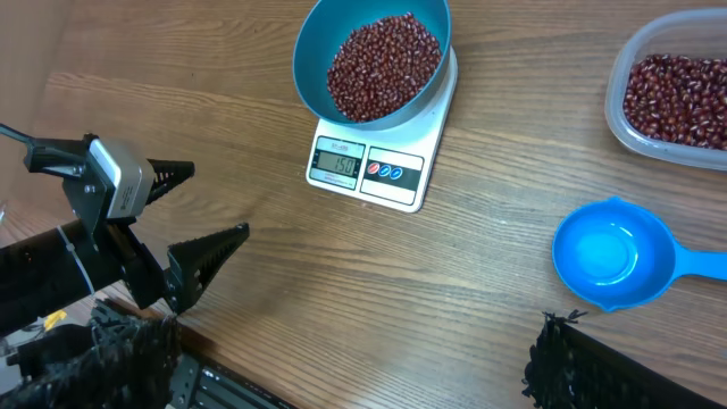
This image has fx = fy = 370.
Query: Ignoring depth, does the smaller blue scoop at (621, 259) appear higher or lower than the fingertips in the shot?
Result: In the shot, the smaller blue scoop at (621, 259) appears higher than the fingertips.
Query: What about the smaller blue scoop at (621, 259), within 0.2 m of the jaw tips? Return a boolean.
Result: False
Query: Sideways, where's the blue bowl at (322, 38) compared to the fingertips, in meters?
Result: It's 0.046 m to the left.
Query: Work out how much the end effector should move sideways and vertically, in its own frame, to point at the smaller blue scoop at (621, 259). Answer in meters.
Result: It's 0.229 m to the right and 0.108 m down.
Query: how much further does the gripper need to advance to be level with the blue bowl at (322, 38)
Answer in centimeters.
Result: 37.8 cm along the approach axis.
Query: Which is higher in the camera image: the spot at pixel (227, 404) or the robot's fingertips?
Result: The robot's fingertips are higher in the camera image.
